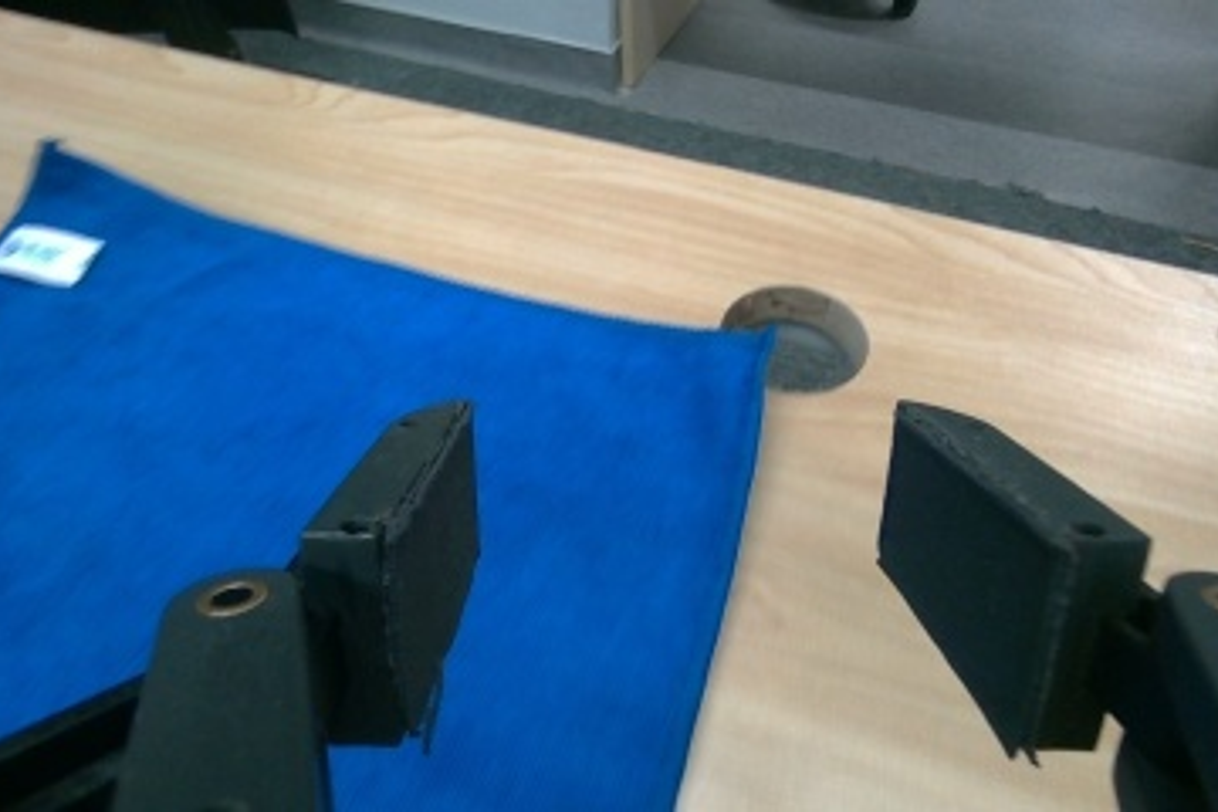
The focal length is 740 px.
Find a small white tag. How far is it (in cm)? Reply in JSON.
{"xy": [42, 255], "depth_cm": 27.5}
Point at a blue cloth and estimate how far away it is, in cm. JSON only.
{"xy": [147, 411], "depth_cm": 23.5}
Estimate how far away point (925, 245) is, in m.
0.277
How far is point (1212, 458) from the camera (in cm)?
21.7
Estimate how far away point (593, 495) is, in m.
0.212
